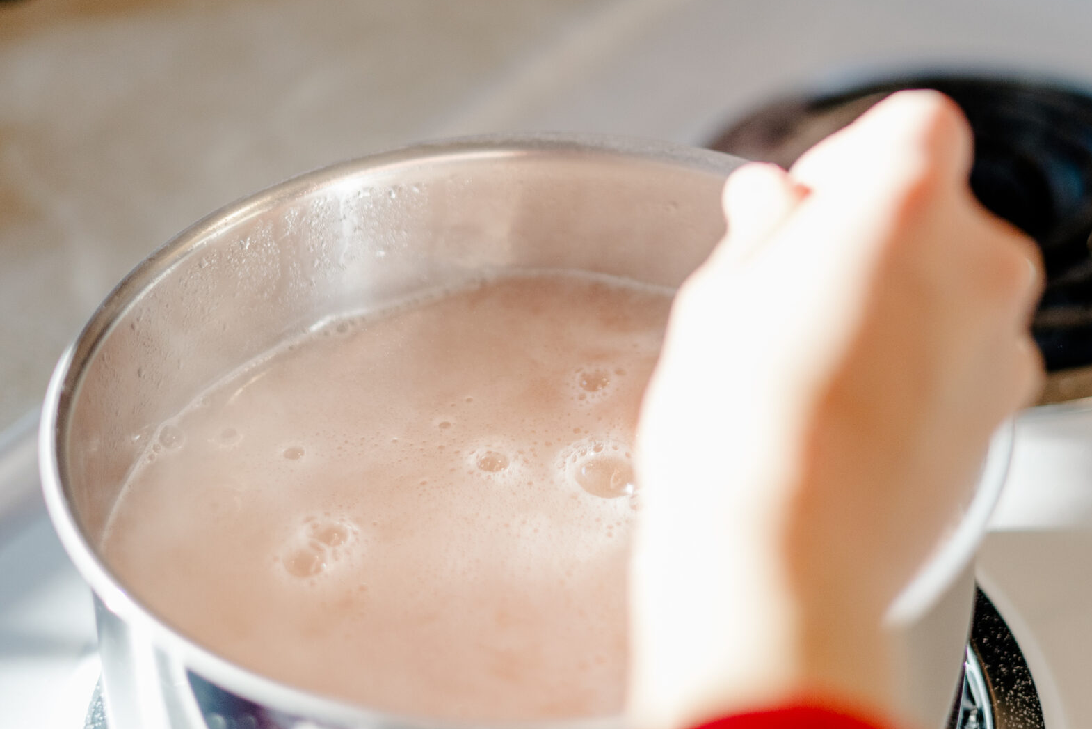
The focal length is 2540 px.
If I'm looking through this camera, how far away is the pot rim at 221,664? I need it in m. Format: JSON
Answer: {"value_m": 0.475}
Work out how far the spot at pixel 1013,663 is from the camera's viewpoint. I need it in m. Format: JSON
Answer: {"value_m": 0.624}
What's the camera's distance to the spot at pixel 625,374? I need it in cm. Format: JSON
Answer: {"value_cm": 62.3}
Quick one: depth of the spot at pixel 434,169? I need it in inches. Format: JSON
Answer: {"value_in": 24.5}
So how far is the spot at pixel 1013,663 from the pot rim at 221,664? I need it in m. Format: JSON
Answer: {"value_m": 0.229}
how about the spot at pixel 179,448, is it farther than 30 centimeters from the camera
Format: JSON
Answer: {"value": true}
